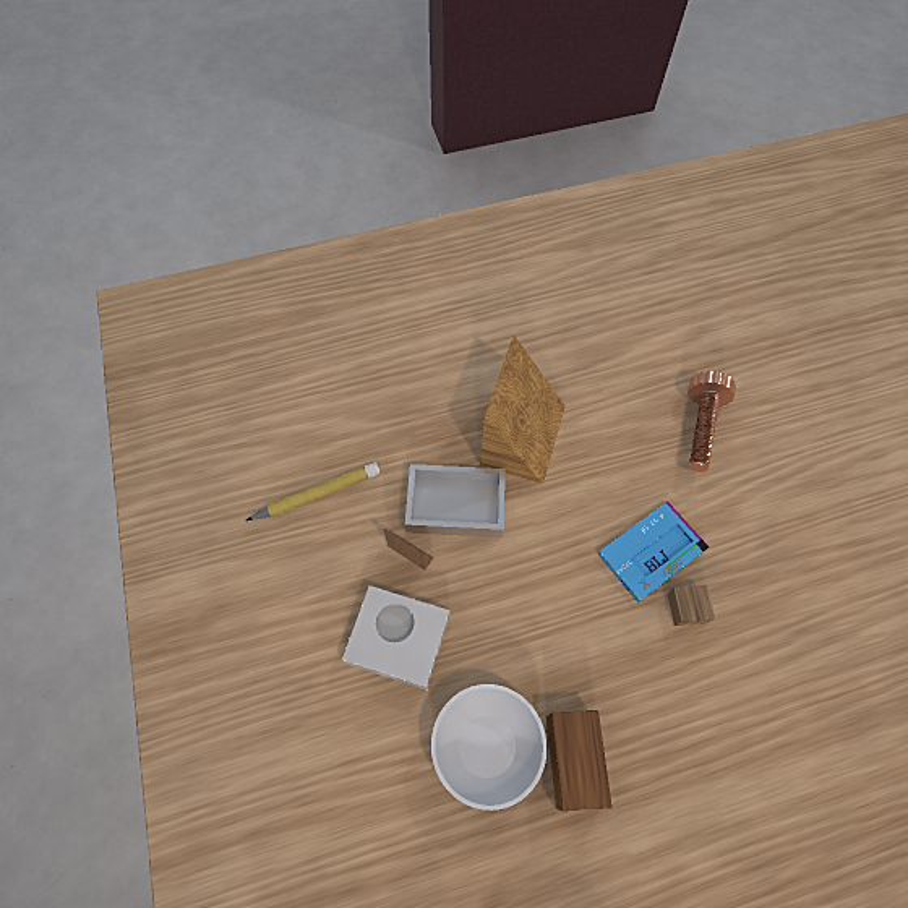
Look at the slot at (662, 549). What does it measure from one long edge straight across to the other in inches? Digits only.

1

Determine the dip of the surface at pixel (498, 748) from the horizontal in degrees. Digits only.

0

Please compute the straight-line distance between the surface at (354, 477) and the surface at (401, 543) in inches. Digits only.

4

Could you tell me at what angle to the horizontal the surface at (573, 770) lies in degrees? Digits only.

0

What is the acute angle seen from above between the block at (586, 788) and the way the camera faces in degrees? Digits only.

4

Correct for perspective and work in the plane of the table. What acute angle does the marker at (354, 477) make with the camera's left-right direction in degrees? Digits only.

24

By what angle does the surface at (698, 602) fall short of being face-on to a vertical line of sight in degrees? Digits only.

0

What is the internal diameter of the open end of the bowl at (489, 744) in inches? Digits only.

4

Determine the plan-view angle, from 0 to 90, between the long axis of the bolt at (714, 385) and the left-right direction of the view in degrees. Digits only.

73

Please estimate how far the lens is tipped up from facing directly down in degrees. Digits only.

26

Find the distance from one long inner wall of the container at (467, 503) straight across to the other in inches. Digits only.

2

